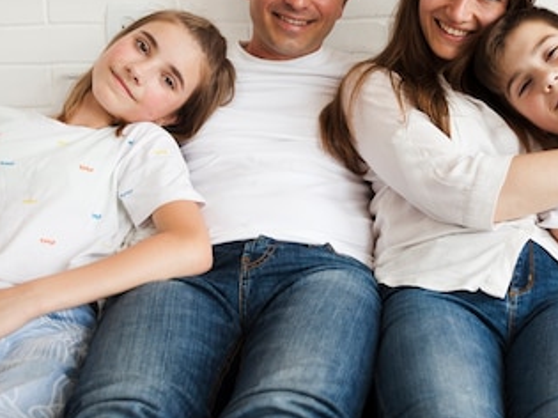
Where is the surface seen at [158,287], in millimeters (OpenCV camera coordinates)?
(-183, 121, 1310)

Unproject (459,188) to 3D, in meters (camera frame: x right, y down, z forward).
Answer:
(0.28, -0.03, 1.28)

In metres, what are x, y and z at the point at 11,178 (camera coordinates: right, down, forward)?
(-0.44, -0.05, 1.43)

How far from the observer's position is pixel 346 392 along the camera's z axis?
44.0 inches

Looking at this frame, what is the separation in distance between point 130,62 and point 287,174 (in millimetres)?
346

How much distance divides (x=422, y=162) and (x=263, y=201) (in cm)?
32

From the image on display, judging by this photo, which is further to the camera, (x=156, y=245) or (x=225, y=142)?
(x=225, y=142)

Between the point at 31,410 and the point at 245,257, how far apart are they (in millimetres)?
407

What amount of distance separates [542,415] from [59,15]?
1.49 meters

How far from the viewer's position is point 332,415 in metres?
1.07

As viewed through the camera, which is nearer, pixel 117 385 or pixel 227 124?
pixel 117 385

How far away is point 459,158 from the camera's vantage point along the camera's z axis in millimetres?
1300

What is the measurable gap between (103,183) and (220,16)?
0.68m

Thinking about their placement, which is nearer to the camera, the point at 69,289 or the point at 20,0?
the point at 69,289

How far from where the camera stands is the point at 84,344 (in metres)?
1.33

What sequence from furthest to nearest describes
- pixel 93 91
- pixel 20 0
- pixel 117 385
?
1. pixel 20 0
2. pixel 93 91
3. pixel 117 385

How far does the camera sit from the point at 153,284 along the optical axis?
1.32 metres

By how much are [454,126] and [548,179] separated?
0.67 ft

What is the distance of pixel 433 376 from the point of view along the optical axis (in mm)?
1092

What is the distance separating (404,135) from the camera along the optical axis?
4.42 feet

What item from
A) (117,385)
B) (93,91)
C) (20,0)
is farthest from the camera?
(20,0)

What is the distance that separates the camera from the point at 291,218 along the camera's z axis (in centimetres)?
146

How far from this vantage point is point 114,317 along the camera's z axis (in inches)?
50.8
